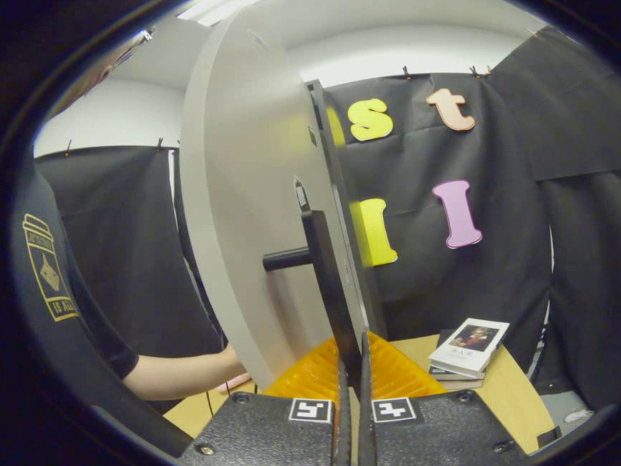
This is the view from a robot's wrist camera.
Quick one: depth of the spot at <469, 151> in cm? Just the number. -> 72.0
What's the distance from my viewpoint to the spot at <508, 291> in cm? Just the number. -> 67.7
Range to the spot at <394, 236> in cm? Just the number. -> 86.7
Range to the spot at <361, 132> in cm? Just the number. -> 90.0
